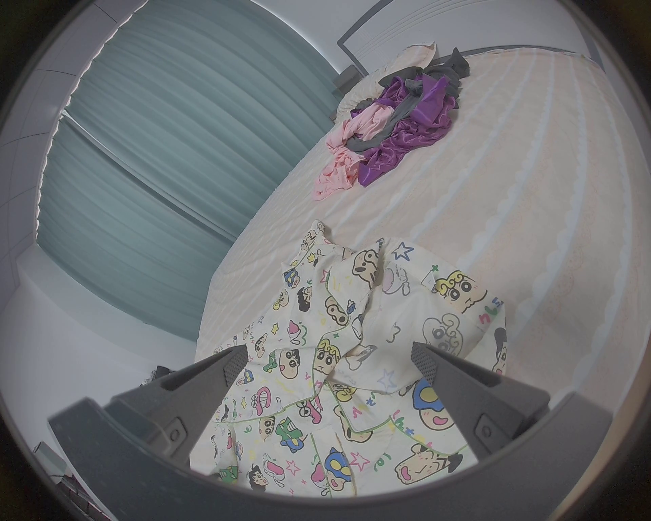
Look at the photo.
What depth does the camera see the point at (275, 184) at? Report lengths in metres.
1.407 metres
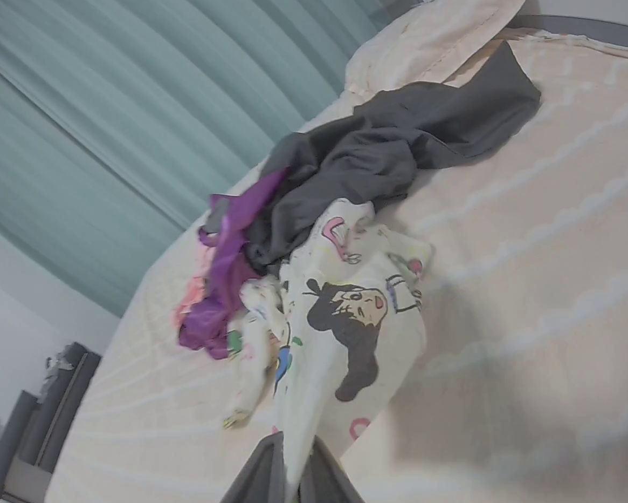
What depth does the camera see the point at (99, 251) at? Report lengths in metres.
1.938 metres
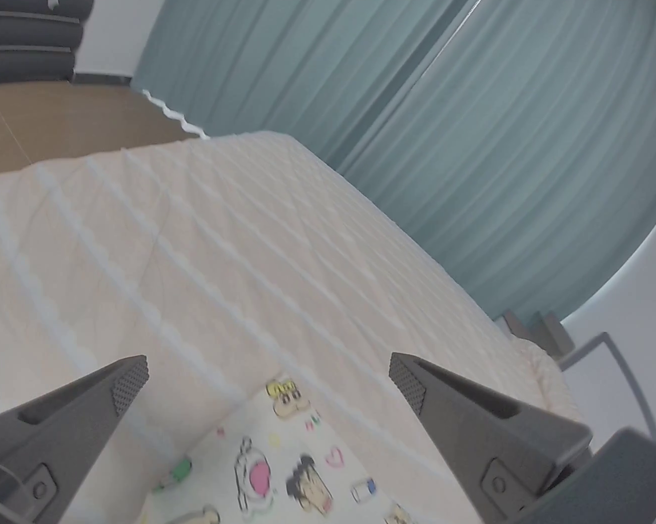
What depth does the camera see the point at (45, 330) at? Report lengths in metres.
0.125 metres
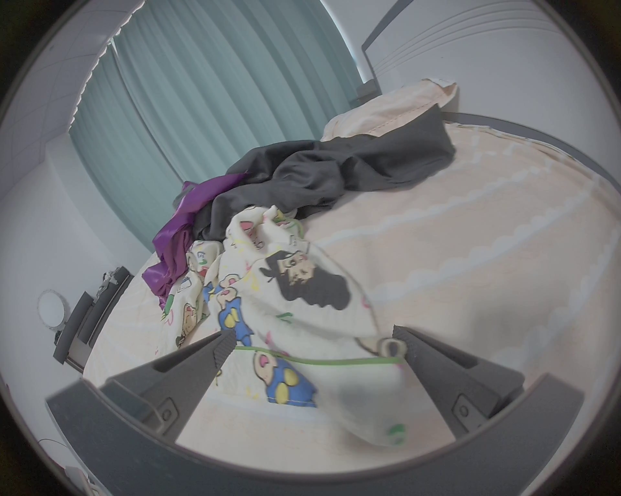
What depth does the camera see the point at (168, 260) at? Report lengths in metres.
0.204 metres
